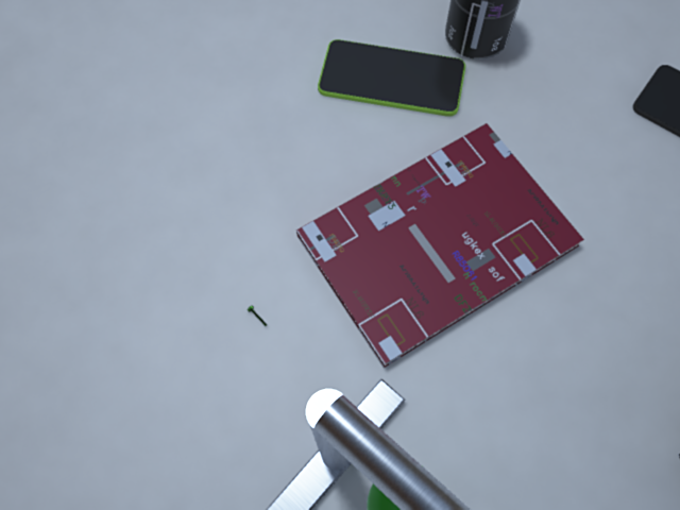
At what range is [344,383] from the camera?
0.652m

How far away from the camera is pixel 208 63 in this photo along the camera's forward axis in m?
0.799

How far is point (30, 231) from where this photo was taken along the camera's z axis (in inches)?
28.29

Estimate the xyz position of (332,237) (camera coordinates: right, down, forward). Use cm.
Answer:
(-0.8, -1.8, 69.2)

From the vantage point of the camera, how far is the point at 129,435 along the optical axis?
636 mm

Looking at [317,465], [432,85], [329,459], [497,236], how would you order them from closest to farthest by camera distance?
[329,459]
[317,465]
[497,236]
[432,85]

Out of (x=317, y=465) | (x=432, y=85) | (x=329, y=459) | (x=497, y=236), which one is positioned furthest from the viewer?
(x=432, y=85)

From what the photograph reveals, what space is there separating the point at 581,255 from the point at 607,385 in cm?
13.3

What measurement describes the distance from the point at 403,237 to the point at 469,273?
0.075 meters

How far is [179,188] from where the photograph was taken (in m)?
0.735

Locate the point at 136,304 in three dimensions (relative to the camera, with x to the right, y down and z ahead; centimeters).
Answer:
(-20.4, 5.0, 68.5)

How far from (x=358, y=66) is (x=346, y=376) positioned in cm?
35.7

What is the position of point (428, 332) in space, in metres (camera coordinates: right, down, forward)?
(0.085, 0.073, 0.652)

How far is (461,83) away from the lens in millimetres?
773

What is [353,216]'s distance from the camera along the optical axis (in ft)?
2.299

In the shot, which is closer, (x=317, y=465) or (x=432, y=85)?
(x=317, y=465)

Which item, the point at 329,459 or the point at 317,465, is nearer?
the point at 329,459

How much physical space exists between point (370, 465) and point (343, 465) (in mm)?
219

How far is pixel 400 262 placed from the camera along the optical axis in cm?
68.0

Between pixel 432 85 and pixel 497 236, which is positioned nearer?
pixel 497 236

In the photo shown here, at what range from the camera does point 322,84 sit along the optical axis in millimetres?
775

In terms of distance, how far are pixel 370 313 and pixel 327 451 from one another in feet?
0.648
